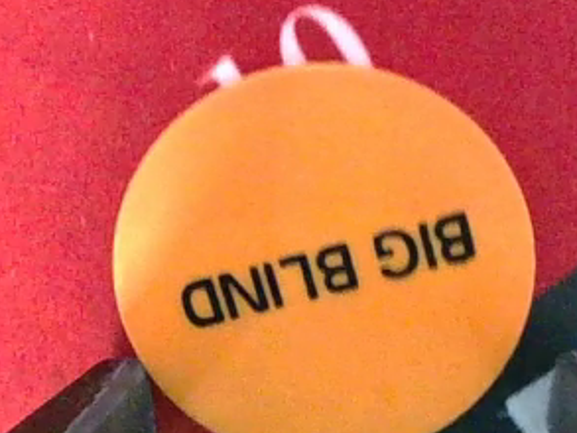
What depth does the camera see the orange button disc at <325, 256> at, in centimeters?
8.8cm
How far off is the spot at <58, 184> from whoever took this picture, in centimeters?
9.3cm
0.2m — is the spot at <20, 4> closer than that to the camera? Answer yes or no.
yes
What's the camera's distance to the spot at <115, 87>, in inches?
3.5in
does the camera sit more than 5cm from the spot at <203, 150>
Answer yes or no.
yes
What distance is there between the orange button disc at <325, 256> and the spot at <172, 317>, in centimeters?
1.9cm
